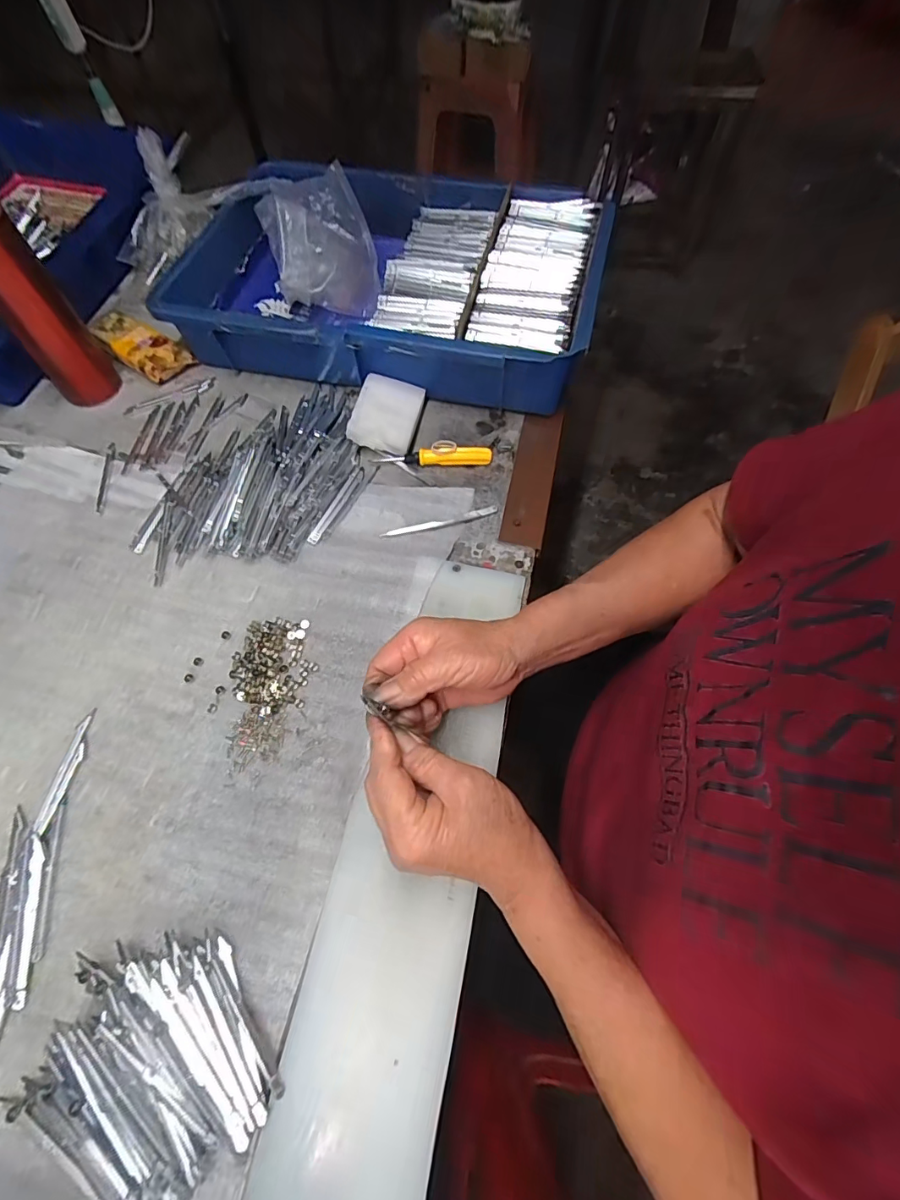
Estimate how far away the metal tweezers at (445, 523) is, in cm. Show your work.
Opposite edges: (382, 538), (497, 510)
Real span across the line of sight ≈ 10.9 cm
Apparent span = sqrt((497 - 382)^2 + (538 - 510)^2) = 118 px
Focal length ≈ 490 px
Distance from the camera = focal length * real span / apparent span = 490 * 10.9 / 118 = 45.3 cm
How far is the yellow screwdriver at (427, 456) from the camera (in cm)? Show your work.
Opposite edges: (380, 458), (492, 457)
Real span across the line of sight ≈ 11.0 cm
Apparent span = sqrt((492 - 380)^2 + (458 - 457)^2) = 112 px
Distance from the camera = focal length * real span / apparent span = 490 * 11.0 / 112 = 48.1 cm
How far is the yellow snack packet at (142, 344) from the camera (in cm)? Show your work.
Opposite edges: (97, 319), (182, 373)
Real span across the line of sight ≈ 11.2 cm
Apparent span = sqrt((182 - 97)^2 + (373 - 319)^2) = 101 px
Distance from the camera = focal length * real span / apparent span = 490 * 11.2 / 101 = 54.3 cm
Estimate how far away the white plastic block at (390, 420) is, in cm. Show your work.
Opposite edges: (397, 380), (373, 451)
Real span across the line of sight ≈ 7.6 cm
Apparent span = sqrt((397 - 373)^2 + (451 - 380)^2) = 75 px
Distance from the camera = focal length * real span / apparent span = 490 * 7.6 / 75 = 49.7 cm
